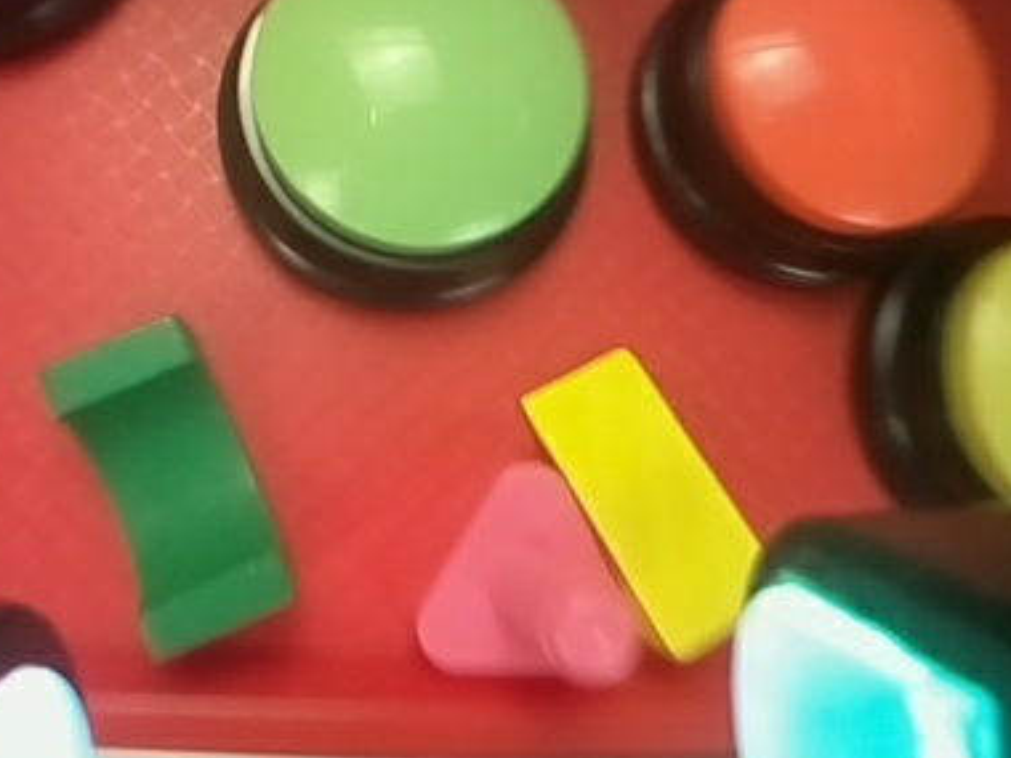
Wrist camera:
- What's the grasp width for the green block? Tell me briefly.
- Just about 1.1 in.
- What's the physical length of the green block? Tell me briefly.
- 2.3 in end to end.
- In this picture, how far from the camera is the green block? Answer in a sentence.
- That's 6.7 in.
